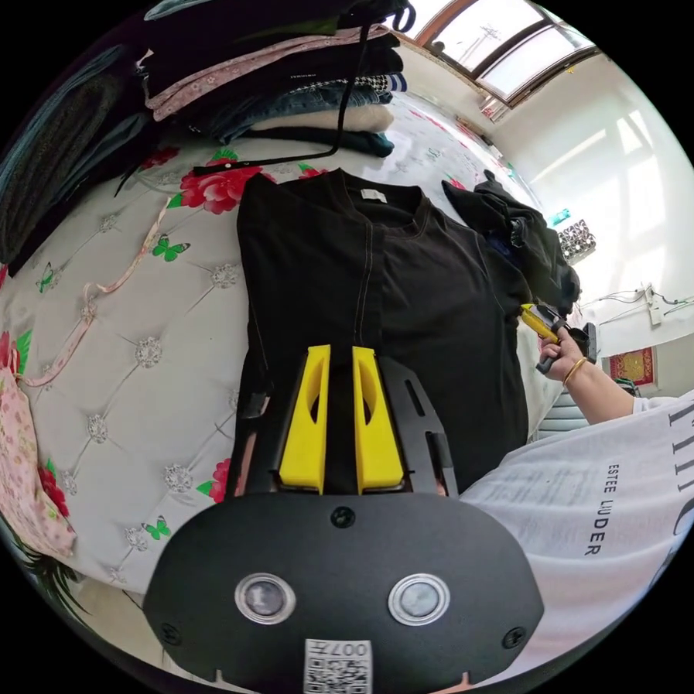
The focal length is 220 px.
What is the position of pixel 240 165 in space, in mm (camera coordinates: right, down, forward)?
(-198, -337, 291)

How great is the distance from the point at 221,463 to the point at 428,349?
336mm

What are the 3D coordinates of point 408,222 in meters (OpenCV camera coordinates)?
(0.125, -0.254, 0.392)

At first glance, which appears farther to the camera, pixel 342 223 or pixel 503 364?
pixel 503 364

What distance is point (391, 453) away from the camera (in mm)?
68

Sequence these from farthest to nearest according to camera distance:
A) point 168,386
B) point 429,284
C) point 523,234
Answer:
point 523,234 → point 429,284 → point 168,386

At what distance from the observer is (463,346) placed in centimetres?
37.4

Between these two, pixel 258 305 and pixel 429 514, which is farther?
pixel 258 305

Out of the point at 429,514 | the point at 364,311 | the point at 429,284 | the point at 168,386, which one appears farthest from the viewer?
the point at 429,284

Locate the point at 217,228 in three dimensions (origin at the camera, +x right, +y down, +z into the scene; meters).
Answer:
(-0.194, -0.177, 0.262)

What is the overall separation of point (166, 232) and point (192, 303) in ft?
0.453

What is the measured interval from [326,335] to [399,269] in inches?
7.21

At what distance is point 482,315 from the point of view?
0.412 meters

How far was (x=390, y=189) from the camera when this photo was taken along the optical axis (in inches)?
15.48

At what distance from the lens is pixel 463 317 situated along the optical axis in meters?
0.387

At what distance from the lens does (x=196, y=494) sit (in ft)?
0.612

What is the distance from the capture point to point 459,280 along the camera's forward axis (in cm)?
40.6

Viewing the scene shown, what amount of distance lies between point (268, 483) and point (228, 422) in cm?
20.7

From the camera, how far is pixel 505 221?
0.507 metres

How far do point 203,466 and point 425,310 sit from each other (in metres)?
0.393

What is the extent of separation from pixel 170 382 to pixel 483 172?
1.484 meters

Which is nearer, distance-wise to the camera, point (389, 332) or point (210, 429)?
point (210, 429)

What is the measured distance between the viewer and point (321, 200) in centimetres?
31.1
